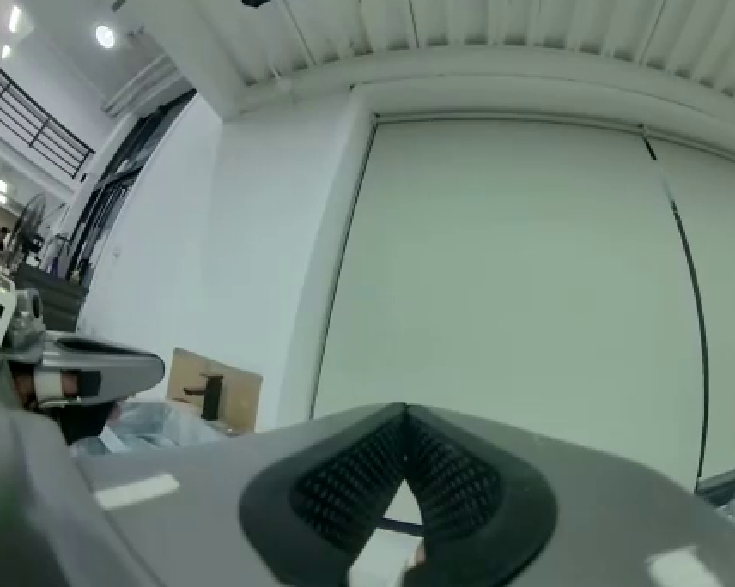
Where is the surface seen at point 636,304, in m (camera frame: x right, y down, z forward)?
(1.092, 0.061, 0.728)

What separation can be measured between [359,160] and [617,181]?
1390 millimetres

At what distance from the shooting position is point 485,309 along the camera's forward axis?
3.113 feet

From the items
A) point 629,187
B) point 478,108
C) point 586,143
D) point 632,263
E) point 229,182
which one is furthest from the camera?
point 229,182

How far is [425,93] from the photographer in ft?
4.067

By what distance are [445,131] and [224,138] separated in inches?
62.41

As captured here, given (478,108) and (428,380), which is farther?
(478,108)

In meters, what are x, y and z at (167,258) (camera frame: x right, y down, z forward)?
(-1.239, -0.201, 1.423)

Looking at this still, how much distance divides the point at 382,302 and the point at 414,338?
0.209 metres

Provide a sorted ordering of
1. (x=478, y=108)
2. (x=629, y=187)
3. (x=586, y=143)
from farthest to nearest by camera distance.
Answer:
1. (x=478, y=108)
2. (x=586, y=143)
3. (x=629, y=187)

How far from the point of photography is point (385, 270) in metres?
1.137

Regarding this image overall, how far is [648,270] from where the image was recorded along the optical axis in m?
0.733

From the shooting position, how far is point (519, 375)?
840mm

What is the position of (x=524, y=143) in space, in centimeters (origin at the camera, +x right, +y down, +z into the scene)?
(81.9, -81.0, 109.4)

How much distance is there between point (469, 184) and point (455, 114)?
0.550 m

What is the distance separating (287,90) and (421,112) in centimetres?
89.5

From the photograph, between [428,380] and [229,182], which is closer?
[428,380]

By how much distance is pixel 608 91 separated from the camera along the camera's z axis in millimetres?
810

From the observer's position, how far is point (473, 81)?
43.05 inches

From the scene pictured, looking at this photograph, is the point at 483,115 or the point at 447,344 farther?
the point at 483,115

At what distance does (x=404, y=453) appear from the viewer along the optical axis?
0.341 feet

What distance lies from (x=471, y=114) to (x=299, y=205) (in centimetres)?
111.3

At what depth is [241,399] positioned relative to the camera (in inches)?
37.05
